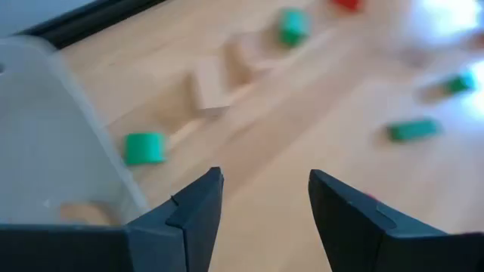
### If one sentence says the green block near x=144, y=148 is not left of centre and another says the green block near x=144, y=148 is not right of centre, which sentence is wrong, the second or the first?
the first

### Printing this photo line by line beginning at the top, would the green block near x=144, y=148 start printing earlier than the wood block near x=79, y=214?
yes

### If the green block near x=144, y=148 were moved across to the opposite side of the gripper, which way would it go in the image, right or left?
right

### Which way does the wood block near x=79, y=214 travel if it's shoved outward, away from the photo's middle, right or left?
left

